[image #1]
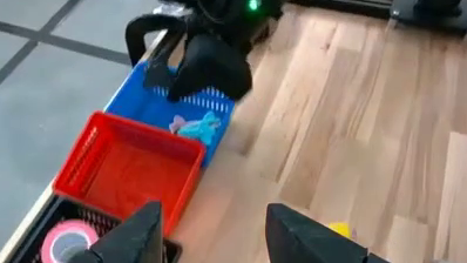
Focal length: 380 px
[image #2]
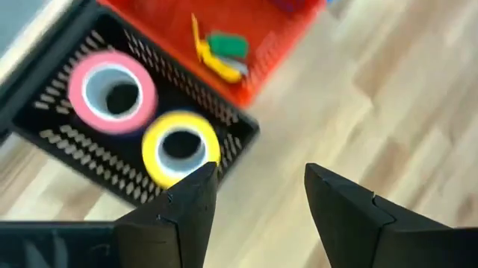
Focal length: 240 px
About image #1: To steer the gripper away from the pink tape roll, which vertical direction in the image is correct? up
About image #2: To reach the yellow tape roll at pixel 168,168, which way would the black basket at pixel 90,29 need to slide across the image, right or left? right
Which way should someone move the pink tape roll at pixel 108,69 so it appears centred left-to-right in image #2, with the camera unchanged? right
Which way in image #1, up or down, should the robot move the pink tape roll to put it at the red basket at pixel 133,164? up
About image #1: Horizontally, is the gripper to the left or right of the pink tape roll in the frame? right
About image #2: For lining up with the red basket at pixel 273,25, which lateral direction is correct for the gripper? right
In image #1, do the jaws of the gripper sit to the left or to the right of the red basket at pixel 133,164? right
